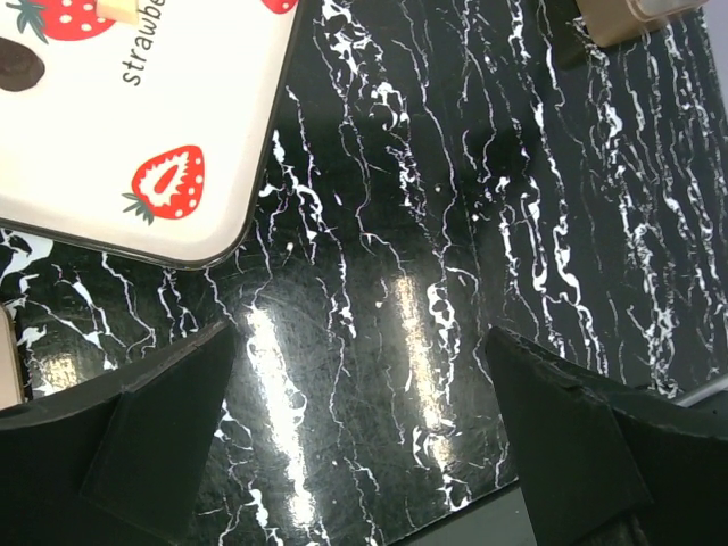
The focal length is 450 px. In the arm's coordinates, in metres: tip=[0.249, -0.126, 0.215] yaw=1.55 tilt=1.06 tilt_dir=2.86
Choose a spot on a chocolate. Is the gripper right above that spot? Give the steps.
Chocolate: pixel (21, 67)
Going straight down, the gripper lands at: (248, 335)
Error right in the image: about -0.154 m
Error up in the image: about 0.168 m
Image right, in the arm's axes = (cos(yaw), sin(yaw)) = (cos(1.55), sin(1.55)) = (0.021, 1.000)
Image up, in the arm's axes = (-sin(yaw), cos(yaw)) = (-1.000, 0.021)
Move = error right * image right + error up * image up = -0.154 * (0.021, 1.000) + 0.168 * (-1.000, 0.021) = (-0.171, -0.150) m
New position = tip + move = (0.249, -0.126) + (-0.171, -0.150) = (0.078, -0.276) m
Distance to move = sqrt((-0.171)^2 + (-0.150)^2) = 0.227 m
Lined up (within 0.02 m)? 0.227 >= 0.02, so no
